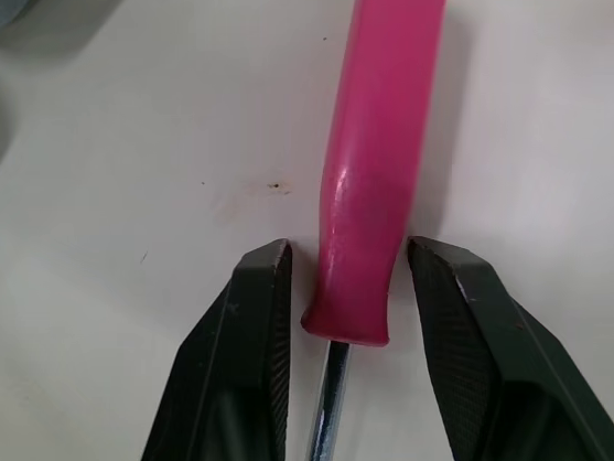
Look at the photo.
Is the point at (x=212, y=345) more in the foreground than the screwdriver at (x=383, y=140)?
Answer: Yes.
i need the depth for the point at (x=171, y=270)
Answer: 3.9 inches.
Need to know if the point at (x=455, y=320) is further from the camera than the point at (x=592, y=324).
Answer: No.
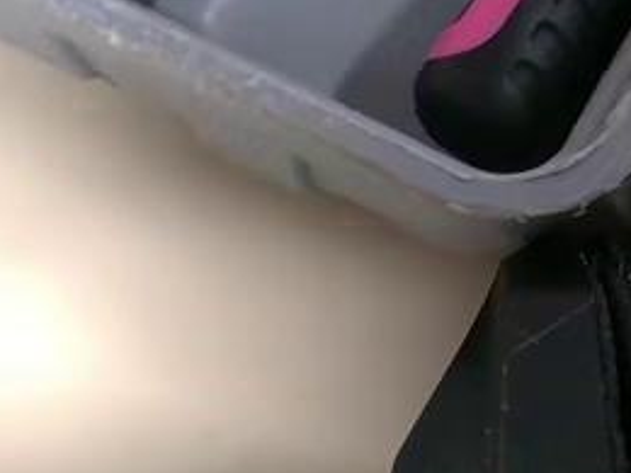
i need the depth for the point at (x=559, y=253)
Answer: 3.3 inches.
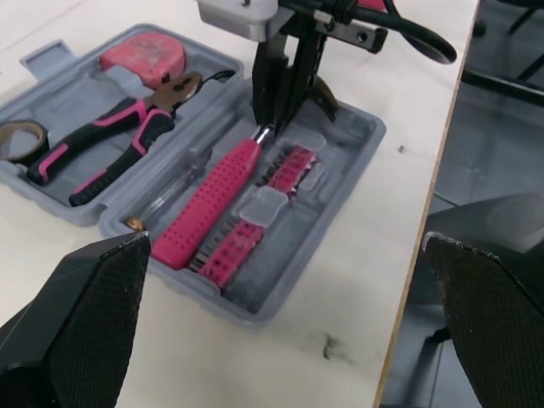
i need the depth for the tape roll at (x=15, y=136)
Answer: 11.0 inches.
